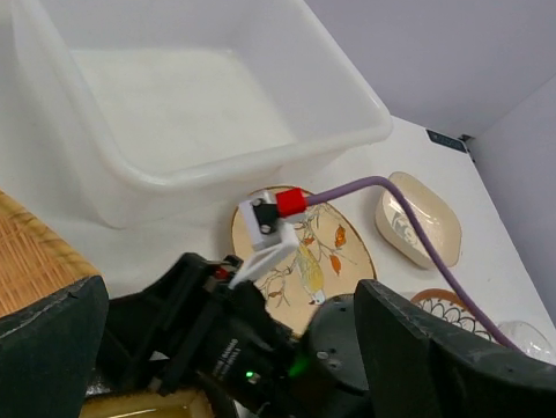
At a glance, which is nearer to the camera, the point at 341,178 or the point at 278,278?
the point at 278,278

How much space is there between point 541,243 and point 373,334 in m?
0.871

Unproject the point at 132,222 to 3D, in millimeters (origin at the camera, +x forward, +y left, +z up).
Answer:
(428, 140, -13)

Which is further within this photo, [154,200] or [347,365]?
[154,200]

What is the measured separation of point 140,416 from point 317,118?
1.438 feet

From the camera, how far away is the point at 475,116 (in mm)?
964

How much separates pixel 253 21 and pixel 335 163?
237 millimetres

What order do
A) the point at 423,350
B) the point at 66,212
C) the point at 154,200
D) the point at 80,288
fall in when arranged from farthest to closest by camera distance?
1. the point at 66,212
2. the point at 154,200
3. the point at 80,288
4. the point at 423,350

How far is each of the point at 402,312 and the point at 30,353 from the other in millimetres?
86

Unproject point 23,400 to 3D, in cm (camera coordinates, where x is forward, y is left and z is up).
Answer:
(9.1, 5.4, -4.1)

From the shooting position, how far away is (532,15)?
0.785 m

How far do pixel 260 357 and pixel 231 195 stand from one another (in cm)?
25.8

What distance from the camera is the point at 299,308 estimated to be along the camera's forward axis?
494 millimetres

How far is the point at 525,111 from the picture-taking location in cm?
94.4

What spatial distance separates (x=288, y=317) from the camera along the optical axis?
1.572 feet

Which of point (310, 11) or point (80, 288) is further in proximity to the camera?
point (310, 11)

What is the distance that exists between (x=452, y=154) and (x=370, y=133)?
1.437 feet

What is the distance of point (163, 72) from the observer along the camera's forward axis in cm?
59.5

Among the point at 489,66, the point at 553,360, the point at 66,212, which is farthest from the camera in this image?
the point at 489,66

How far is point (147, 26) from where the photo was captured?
0.576 meters

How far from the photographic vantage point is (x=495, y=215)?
86.8cm

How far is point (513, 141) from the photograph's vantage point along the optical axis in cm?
95.0

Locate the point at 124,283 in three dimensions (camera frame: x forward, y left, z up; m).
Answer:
(0.413, 0.144, -0.069)
